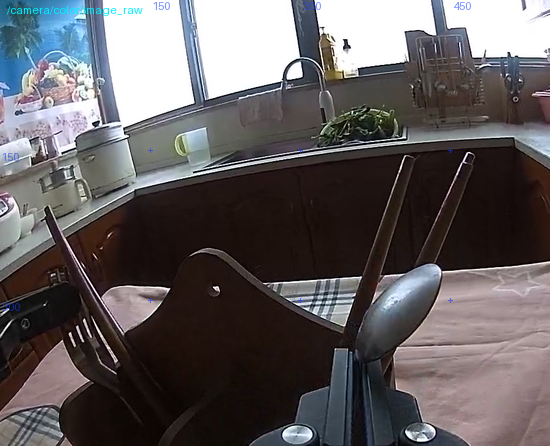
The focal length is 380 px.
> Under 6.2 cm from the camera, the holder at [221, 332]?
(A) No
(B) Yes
(A) No
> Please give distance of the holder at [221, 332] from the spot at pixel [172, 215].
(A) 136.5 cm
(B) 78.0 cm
(A) 136.5 cm
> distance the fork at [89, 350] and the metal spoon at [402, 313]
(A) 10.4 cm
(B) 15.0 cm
(B) 15.0 cm
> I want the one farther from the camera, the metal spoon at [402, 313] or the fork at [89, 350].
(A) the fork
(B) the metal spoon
(A) the fork
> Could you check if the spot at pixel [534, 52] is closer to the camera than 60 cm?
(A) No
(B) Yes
(A) No
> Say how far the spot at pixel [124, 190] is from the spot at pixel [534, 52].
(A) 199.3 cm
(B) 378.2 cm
(A) 199.3 cm
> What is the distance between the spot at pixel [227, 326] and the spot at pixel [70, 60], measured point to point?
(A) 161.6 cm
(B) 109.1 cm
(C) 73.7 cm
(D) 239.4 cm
(D) 239.4 cm
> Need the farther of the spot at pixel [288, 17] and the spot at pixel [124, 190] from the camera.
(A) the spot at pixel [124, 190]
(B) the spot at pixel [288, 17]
(B) the spot at pixel [288, 17]
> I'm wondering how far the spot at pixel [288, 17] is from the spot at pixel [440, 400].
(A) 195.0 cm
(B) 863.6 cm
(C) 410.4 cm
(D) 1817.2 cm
(A) 195.0 cm
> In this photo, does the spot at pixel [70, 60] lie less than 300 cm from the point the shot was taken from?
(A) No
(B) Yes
(B) Yes
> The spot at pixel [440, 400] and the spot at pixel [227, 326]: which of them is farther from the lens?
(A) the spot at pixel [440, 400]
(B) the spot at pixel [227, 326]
(A) the spot at pixel [440, 400]
